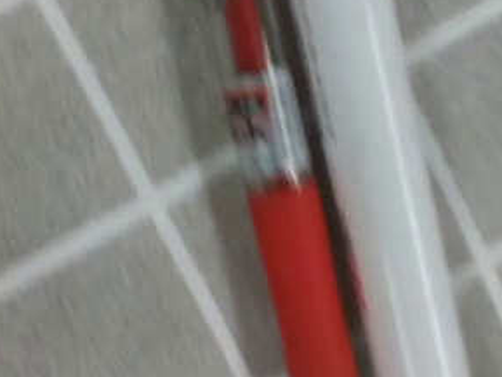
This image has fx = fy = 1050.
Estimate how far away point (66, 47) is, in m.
0.167
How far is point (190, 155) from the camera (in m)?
0.173
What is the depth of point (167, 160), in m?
0.172
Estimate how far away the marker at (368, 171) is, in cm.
16.2
